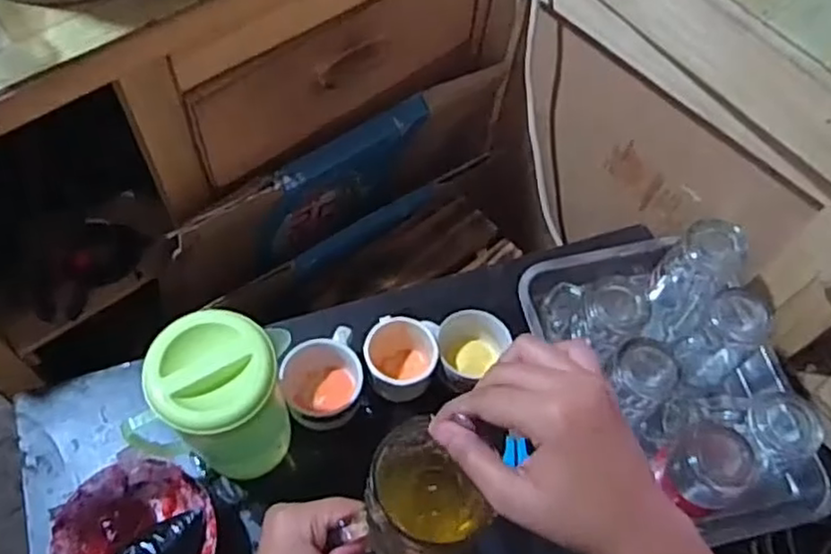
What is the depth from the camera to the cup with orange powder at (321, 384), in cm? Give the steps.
Opposite edges: (338, 326), (338, 428)
Actual size parallel to the image plane: about 11.1 cm
Size in the image = 428 - 326 = 102 px
Focal length: about 690 px
Distance = focal length * actual size / size in the image = 690 * 11.1 / 102 = 75.1 cm
